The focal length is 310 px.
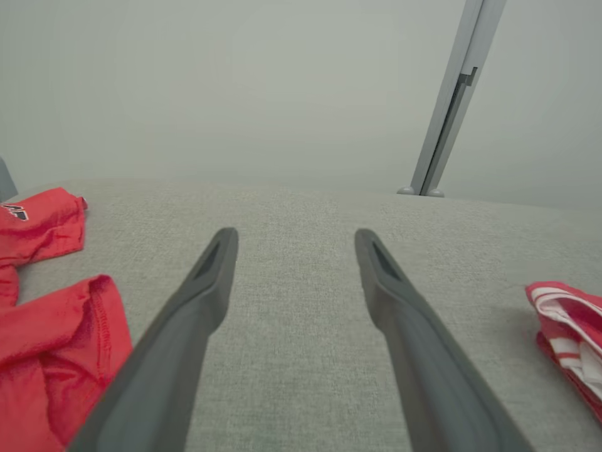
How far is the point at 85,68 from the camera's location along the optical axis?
58.8 centimetres

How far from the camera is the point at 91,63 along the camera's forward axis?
0.58 meters

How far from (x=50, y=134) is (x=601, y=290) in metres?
0.96

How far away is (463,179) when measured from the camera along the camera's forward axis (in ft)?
2.29

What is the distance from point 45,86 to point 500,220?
855mm

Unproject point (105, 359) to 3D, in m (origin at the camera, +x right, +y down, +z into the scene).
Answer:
(-0.112, 0.076, 0.175)

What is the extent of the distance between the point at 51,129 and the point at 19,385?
721 millimetres

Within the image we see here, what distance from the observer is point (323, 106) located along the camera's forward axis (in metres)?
0.62

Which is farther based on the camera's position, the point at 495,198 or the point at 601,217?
the point at 495,198

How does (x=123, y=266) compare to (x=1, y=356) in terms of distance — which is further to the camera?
(x=123, y=266)

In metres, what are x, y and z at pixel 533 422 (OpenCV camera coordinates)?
(0.131, 0.111, 0.167)

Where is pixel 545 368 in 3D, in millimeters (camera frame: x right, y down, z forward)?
(159, 93, 194)

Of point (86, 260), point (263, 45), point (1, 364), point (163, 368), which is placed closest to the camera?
point (163, 368)

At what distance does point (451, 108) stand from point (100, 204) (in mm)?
648

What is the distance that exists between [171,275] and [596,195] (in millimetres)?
941

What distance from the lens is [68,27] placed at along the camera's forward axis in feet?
1.79

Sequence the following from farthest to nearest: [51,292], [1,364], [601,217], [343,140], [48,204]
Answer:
[343,140] > [601,217] > [48,204] > [51,292] > [1,364]

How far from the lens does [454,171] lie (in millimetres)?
687

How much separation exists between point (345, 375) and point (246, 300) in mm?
86

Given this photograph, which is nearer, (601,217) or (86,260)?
(86,260)

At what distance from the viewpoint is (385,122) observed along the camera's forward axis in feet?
2.06

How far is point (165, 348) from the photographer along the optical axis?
6.7 cm

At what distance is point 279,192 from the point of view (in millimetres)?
387
